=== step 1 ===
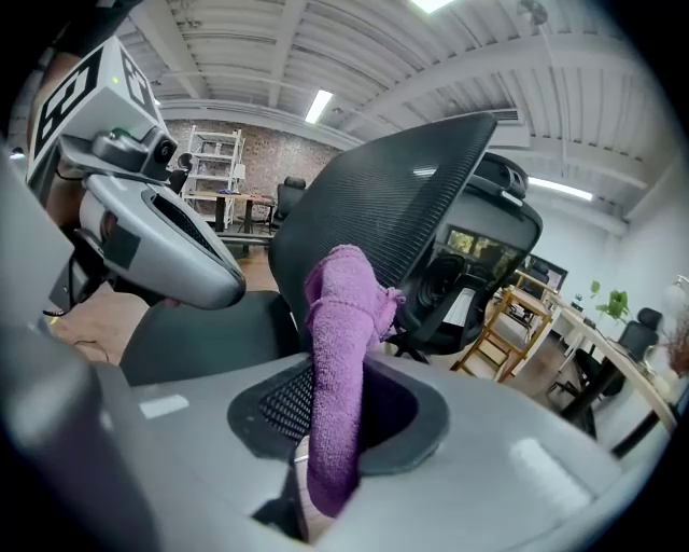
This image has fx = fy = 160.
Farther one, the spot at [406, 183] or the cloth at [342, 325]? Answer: the spot at [406, 183]
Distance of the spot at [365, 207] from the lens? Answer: 21.8 centimeters
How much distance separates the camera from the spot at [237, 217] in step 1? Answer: 305.1 centimeters
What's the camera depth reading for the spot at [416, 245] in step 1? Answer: 12.9 centimeters
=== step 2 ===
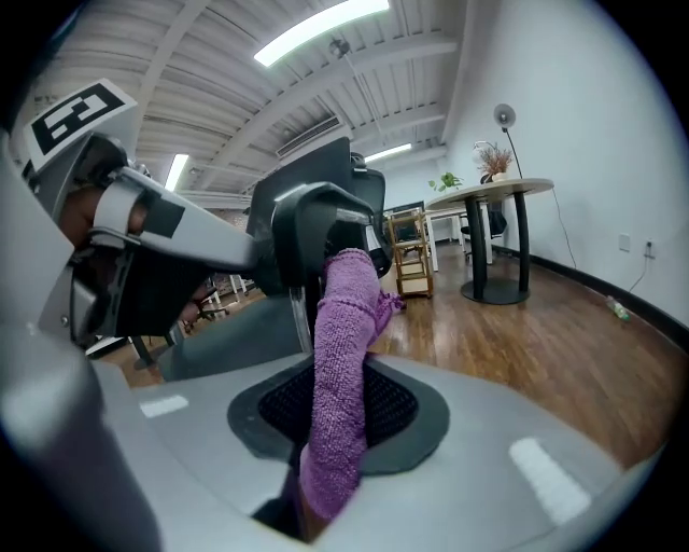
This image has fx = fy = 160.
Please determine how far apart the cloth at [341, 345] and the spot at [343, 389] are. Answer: 2.2 centimeters
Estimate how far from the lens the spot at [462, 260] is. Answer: 208.2 centimeters
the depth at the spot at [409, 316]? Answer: 105.3 centimeters
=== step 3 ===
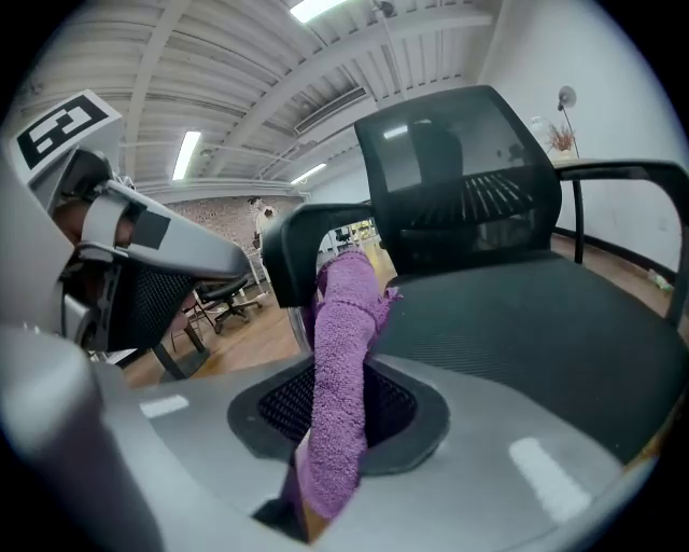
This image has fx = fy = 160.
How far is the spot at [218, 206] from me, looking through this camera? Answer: 319.9 centimeters
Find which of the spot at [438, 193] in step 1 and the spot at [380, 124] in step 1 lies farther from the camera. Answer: the spot at [380, 124] in step 1
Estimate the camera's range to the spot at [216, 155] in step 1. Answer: 241.1 centimeters
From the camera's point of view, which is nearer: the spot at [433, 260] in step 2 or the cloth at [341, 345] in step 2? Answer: the cloth at [341, 345] in step 2
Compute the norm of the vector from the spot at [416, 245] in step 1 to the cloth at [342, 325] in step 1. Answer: 9.2 centimeters
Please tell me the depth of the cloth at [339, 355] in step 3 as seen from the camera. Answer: 7.4 centimeters
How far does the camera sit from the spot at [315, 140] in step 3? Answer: 282.2 centimeters
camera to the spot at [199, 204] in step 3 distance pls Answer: 279.5 centimeters
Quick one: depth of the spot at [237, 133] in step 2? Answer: 202.0 centimeters
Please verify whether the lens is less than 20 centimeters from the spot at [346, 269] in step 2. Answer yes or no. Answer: yes
